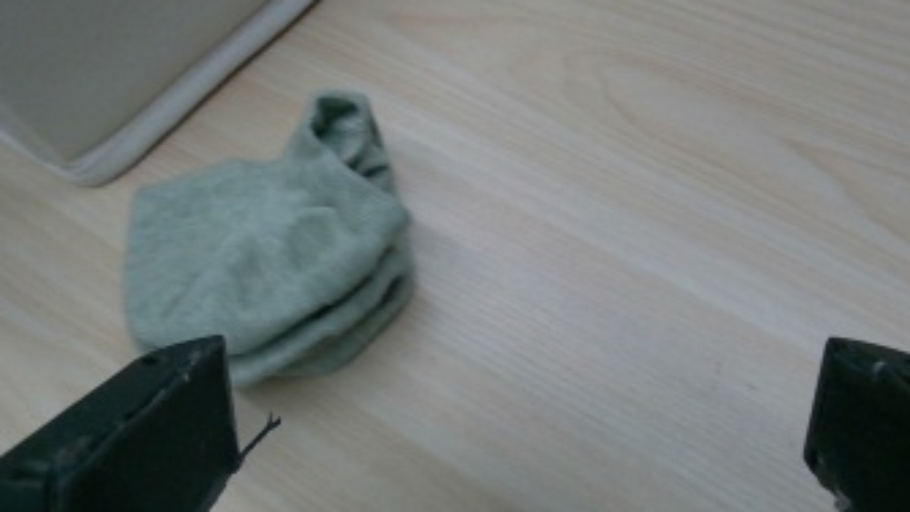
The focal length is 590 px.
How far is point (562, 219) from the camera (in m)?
0.190
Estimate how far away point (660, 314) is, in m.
0.175
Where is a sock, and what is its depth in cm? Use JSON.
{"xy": [262, 257], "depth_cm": 15.6}
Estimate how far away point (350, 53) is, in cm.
22.8
